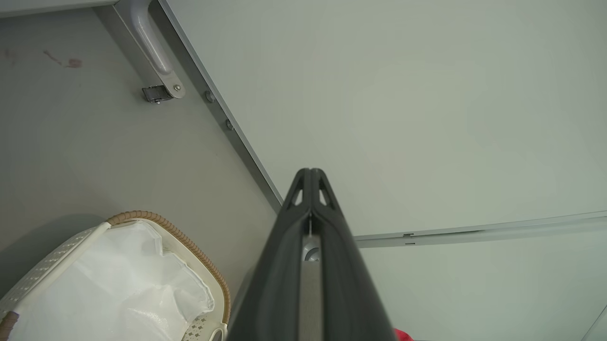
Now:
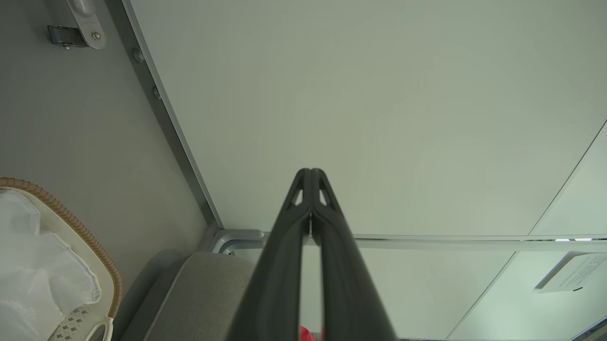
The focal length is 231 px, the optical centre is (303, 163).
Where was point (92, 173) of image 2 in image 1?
[192, 200]
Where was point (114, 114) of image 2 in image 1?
[200, 149]
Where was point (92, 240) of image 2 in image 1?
[202, 255]
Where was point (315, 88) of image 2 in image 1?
[370, 83]
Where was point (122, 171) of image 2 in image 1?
[214, 196]
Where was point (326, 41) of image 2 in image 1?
[372, 34]
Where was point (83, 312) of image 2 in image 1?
[202, 320]
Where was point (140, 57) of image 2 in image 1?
[212, 97]
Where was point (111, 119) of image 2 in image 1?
[198, 154]
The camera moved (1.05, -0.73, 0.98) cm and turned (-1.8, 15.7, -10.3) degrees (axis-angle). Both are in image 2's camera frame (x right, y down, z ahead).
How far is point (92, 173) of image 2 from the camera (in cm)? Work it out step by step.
In image 1: (192, 200)
Lens distortion: too large to triangulate
Depth ~ 47.0 cm
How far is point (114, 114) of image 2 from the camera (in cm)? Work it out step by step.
In image 1: (200, 149)
Lens distortion: too large to triangulate
Depth ~ 52.4 cm
